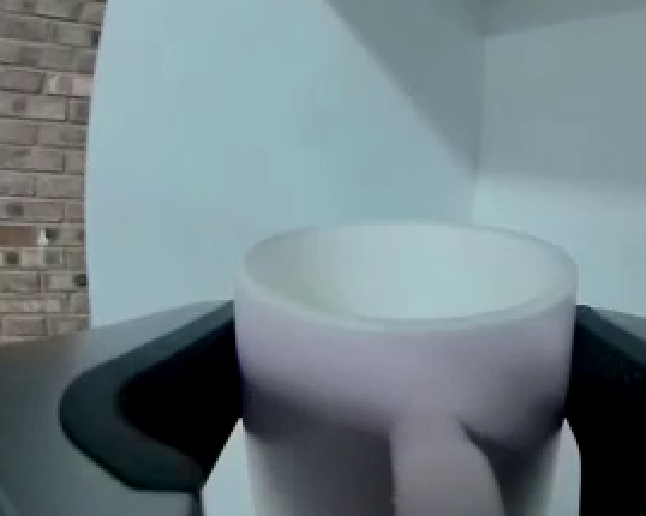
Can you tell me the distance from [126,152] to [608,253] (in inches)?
9.98

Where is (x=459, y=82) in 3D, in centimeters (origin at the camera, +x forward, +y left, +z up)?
(21.3, -9.1, 11.6)

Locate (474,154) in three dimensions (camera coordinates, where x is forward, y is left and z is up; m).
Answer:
(0.238, -0.108, 0.071)

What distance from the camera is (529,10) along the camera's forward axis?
17.5cm

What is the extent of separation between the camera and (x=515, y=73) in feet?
0.649

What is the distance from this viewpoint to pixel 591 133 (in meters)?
0.164

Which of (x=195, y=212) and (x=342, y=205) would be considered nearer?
(x=195, y=212)

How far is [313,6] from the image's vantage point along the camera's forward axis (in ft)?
0.517

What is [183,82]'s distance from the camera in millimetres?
149

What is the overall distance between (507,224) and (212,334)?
212 mm

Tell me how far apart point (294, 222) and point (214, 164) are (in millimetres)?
50

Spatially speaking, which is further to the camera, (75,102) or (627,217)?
(75,102)

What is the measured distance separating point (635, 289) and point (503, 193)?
0.349 ft

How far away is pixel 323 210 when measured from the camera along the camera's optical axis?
199mm

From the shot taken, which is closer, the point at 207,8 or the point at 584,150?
the point at 207,8

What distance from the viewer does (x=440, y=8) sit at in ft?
0.615

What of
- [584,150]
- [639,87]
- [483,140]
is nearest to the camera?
[639,87]

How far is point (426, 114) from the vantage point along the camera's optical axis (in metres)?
0.209

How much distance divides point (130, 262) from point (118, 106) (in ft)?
0.224

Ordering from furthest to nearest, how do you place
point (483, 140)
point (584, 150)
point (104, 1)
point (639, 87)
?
point (104, 1) > point (483, 140) > point (584, 150) > point (639, 87)

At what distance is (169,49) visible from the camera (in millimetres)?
141

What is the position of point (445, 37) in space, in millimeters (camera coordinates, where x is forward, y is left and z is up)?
(197, -77, 142)
